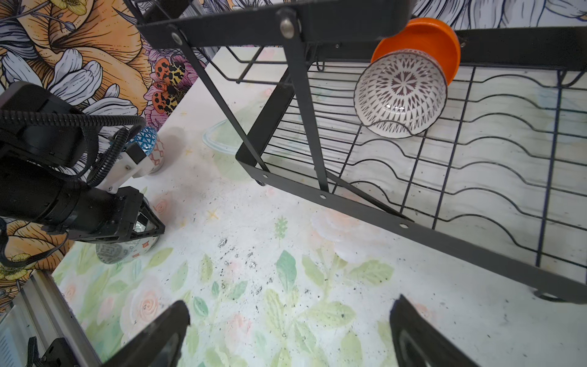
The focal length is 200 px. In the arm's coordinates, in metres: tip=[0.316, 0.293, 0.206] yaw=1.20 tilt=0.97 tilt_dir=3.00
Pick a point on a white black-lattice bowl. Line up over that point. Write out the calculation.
White black-lattice bowl: pixel (400, 89)
Going straight down, the gripper lands at: (334, 306)
Gap right in the image: about 0.131 m
Gap up in the image: about 0.267 m
Image right, in the arm's axes = (cos(yaw), sin(yaw)) = (cos(1.20), sin(1.20)) = (0.362, 0.932)
Image up, in the arm's axes = (-sin(yaw), cos(yaw)) = (-0.932, 0.362)
Move = gap right * image right + gap up * image up = 0.131 * (0.362, 0.932) + 0.267 * (-0.932, 0.362) = (-0.201, 0.219) m
New position = tip + move = (0.316, 0.293) + (-0.201, 0.219) = (0.115, 0.512) m
Length of the move = sqrt((-0.201)^2 + 0.219^2) = 0.297 m
Lined up before the move (within 0.02 m)? 0.297 >= 0.02, so no
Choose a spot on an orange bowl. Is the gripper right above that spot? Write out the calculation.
Orange bowl: pixel (426, 35)
Going straight down, the gripper lands at: (334, 306)
Gap right in the image: about 0.162 m
Gap up in the image: about 0.294 m
Image right, in the arm's axes = (cos(yaw), sin(yaw)) = (cos(1.20), sin(1.20)) = (0.362, 0.932)
Image up, in the arm's axes = (-sin(yaw), cos(yaw)) = (-0.932, 0.362)
Move = gap right * image right + gap up * image up = 0.162 * (0.362, 0.932) + 0.294 * (-0.932, 0.362) = (-0.215, 0.257) m
New position = tip + move = (0.316, 0.293) + (-0.215, 0.257) = (0.101, 0.550) m
Length of the move = sqrt((-0.215)^2 + 0.257^2) = 0.335 m
Lined up (within 0.02 m)? 0.335 >= 0.02, so no
